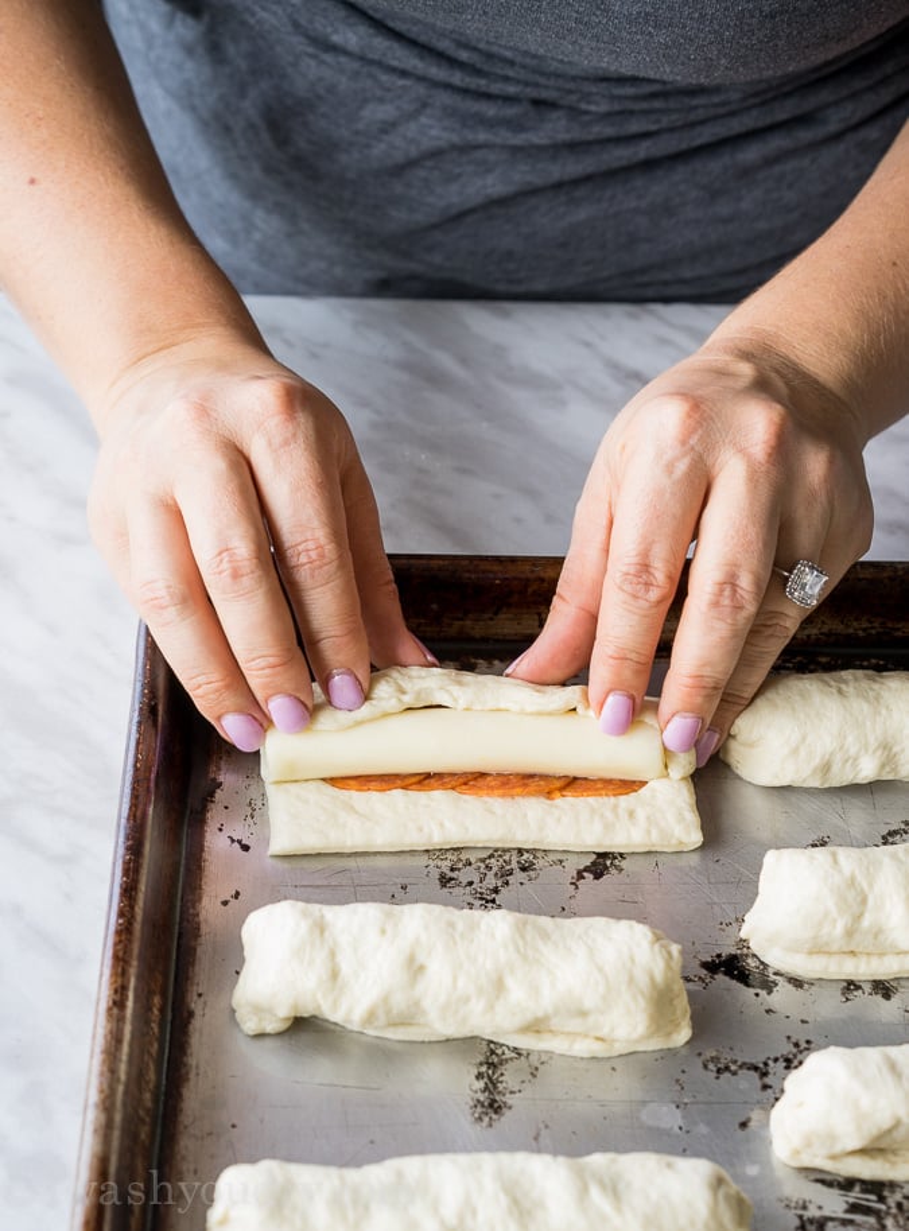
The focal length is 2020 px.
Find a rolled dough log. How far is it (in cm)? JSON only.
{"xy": [463, 978], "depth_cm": 58.6}
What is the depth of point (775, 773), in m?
0.661
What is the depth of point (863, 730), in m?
0.662
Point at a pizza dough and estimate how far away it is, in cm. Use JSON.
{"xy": [482, 1198], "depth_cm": 54.2}
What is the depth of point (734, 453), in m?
0.615
